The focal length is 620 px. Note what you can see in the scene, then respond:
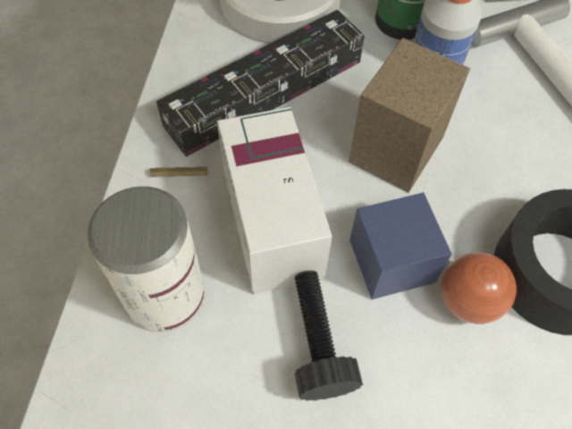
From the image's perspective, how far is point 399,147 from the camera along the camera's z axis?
20.66 inches

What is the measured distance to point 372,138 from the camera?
53.5 cm

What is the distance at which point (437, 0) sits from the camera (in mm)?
564

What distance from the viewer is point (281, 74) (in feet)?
1.92

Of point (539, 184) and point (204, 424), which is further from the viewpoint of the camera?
point (539, 184)

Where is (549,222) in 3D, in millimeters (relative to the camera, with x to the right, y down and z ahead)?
(224, 7, 531)

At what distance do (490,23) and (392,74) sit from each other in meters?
0.20

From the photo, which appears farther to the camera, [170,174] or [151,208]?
[170,174]

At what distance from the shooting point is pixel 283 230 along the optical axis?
0.46 meters

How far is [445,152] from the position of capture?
23.31 inches

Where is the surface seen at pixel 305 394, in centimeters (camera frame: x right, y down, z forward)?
(1.4, 13.0, 45.1)

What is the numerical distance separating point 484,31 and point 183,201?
13.82 inches

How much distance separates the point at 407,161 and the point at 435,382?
7.21 inches

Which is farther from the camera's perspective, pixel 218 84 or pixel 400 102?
pixel 218 84

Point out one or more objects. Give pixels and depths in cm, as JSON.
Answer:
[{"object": "cube", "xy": [399, 245], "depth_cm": 47.9}, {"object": "box", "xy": [406, 113], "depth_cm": 49.0}, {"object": "bolt", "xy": [324, 365], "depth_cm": 44.3}, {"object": "ball", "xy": [478, 288], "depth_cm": 46.7}]

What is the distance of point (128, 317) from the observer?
19.99 inches

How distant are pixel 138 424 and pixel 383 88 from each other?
322mm

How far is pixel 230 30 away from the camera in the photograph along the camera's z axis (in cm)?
66.5
